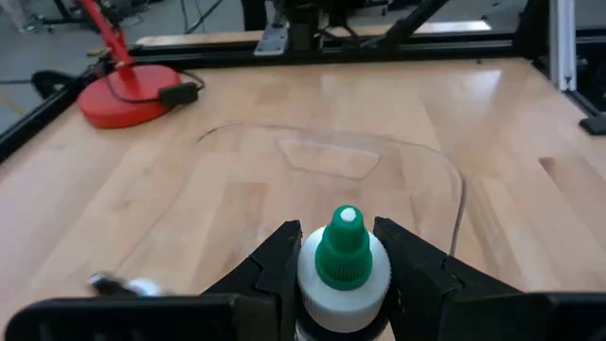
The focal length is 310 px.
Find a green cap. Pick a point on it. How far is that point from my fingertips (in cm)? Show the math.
Where the fingertips would meet: at (333, 227), depth ≈ 11.0 cm
Green cap: at (344, 256), depth ≈ 7.7 cm
Forward = object depth − fingertip depth = 7.7 − 11.0 = -3.3 cm
Right of the fingertips ≈ 0.0 cm
Down from the fingertips ≈ 0.2 cm
Total distance = √(forward² + right² + down²) = √((-3.3)² + 0.0² + 0.2²) = 3.3 cm
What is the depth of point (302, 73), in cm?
49.4
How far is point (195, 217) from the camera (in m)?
0.293
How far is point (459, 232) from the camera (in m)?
0.260
